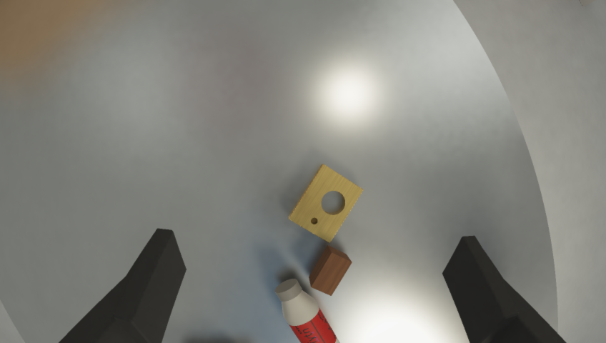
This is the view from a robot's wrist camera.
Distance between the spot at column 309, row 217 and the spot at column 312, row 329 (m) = 0.136
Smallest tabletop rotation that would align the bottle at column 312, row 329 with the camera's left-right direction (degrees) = 64
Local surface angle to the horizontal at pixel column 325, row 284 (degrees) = 0
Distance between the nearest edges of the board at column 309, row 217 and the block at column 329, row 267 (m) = 0.007
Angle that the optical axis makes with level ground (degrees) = 86
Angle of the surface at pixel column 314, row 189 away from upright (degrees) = 90
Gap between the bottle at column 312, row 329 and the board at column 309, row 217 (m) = 0.058
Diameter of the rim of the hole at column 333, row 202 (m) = 0.028
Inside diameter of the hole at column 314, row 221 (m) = 0.008
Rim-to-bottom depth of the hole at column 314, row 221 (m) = 0.012
